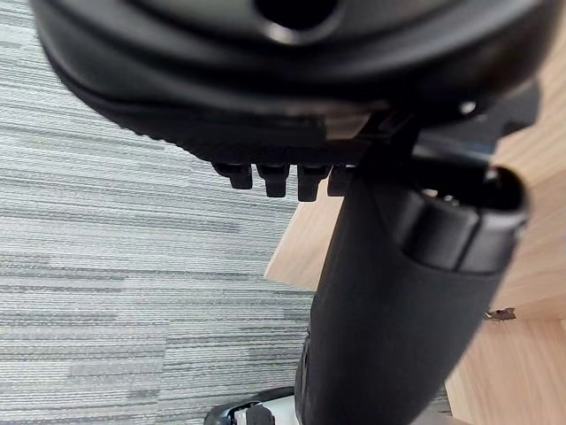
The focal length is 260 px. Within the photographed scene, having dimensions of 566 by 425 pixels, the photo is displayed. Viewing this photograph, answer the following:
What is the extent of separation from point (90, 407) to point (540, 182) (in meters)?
0.66

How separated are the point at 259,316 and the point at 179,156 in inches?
17.78

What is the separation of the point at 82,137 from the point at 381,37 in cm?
81.4

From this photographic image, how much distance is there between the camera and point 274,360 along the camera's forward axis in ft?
1.72

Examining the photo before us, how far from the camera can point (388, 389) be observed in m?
0.05

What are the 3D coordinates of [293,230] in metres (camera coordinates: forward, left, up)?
(0.359, 0.002, -0.006)

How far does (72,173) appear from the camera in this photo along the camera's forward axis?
23.02 inches

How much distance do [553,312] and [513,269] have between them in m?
0.25

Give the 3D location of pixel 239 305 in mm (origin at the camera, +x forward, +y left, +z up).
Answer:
(555, 117, -167)

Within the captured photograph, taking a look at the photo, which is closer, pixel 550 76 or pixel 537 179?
pixel 550 76

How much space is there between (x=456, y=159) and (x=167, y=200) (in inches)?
25.98

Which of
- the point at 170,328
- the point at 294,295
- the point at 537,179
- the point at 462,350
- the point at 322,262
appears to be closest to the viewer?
the point at 462,350

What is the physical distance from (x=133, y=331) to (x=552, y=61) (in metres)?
0.62

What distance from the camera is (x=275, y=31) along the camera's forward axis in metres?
0.04

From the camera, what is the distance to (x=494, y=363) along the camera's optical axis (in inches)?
22.99

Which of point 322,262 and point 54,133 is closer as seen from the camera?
point 322,262

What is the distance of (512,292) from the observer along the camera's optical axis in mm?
413

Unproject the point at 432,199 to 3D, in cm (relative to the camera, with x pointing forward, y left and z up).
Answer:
(4.0, -2.1, 0.4)

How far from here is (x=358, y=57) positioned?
1.42 inches

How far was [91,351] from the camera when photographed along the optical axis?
1.484 feet

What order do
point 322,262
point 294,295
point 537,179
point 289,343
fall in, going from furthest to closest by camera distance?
point 294,295, point 289,343, point 322,262, point 537,179

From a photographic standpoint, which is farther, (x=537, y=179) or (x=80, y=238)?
(x=80, y=238)

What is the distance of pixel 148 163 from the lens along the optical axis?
649 mm
